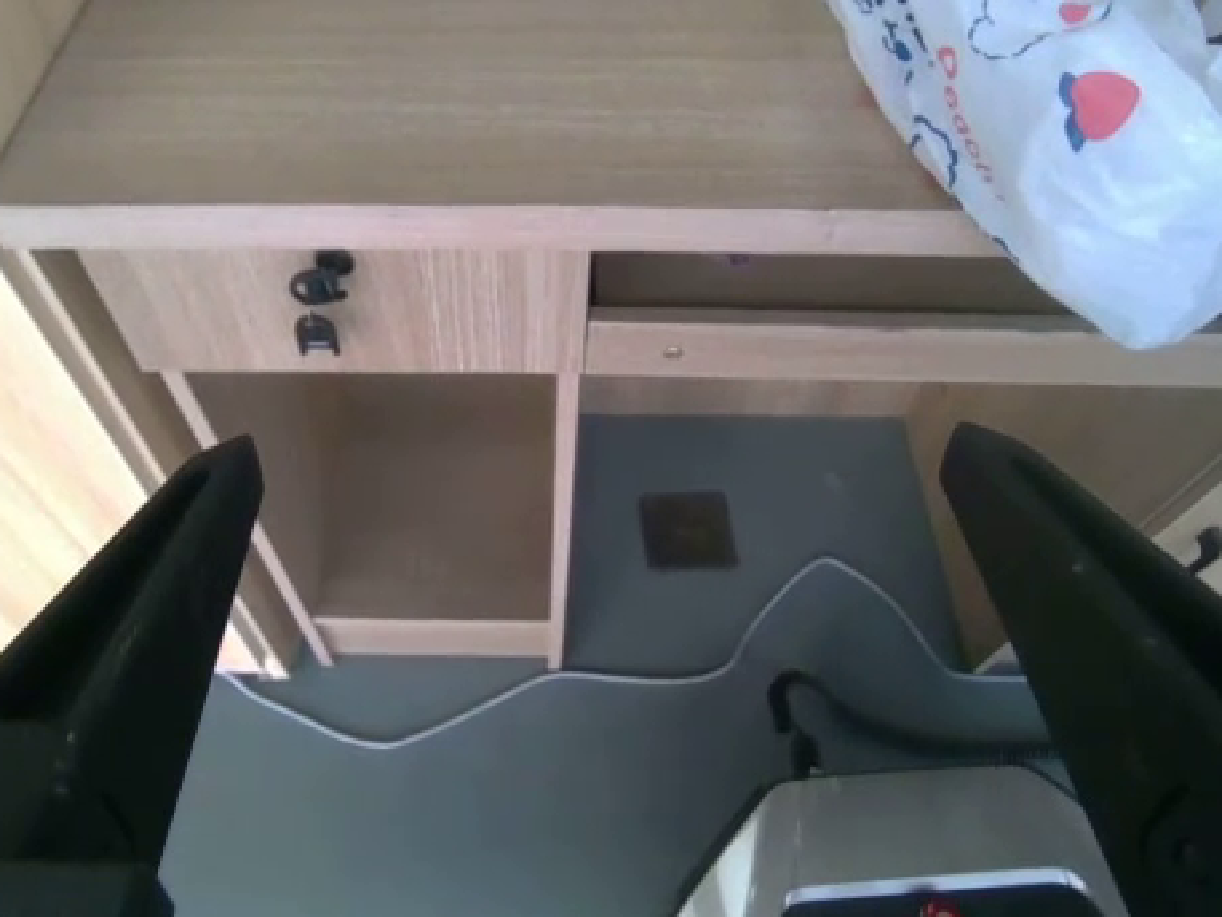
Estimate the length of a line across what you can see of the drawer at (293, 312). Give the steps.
True size ≈ 28.2 cm
Endpoints: (113, 312), (584, 312)
Apparent size = 584 − 113 = 471 px
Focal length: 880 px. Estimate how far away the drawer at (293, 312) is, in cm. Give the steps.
Depth = focal length × true size ÷ apparent size = 880 × 28.2 ÷ 471 = 52.7 cm
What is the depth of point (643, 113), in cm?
48.4
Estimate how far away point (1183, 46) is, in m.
0.334
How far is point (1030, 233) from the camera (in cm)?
39.0
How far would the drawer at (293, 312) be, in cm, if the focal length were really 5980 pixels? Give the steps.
Depth = focal length × true size ÷ apparent size = 5980 × 28.2 ÷ 471 = 358.0 cm
